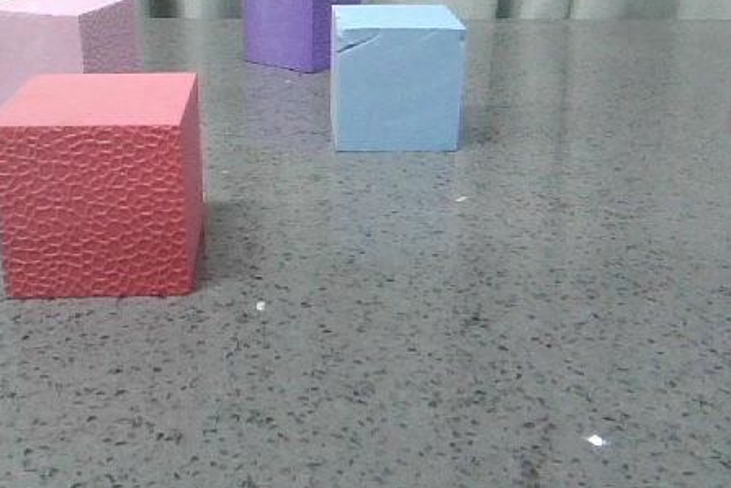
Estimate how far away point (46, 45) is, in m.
0.411
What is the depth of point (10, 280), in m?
0.261
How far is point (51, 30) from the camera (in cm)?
40.7
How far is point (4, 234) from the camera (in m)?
0.256
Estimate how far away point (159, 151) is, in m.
0.247
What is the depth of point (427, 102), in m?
0.381
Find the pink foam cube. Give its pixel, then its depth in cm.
(20, 35), 41.4 cm
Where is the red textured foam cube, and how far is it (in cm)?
(92, 179), 24.9 cm
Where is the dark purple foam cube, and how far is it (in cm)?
(285, 10), 52.3 cm
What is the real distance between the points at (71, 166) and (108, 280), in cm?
4.0
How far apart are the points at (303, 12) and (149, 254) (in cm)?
29.8
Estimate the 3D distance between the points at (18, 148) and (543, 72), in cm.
56.4
